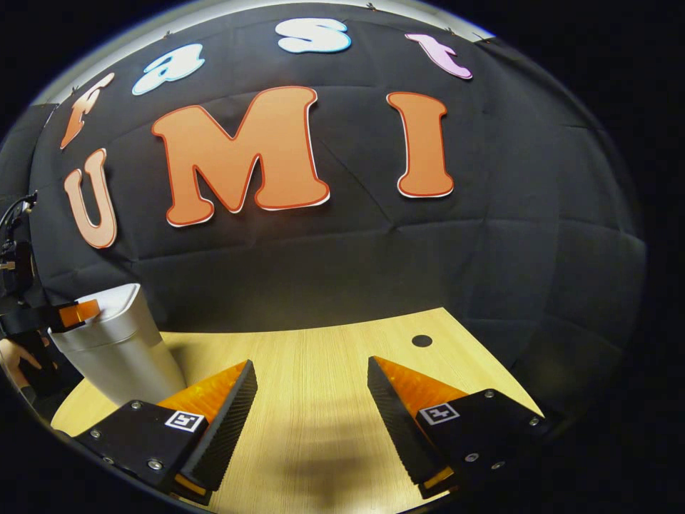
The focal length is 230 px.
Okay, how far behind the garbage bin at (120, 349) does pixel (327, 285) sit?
Roughly 33.8 centimetres
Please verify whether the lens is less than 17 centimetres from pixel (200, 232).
No
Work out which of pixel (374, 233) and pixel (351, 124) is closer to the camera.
Pixel (351, 124)
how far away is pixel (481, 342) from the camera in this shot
Roughly 67.3 centimetres
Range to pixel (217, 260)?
Roughly 44.4 centimetres
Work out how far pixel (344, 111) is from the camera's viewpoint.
Roughly 38.2 centimetres
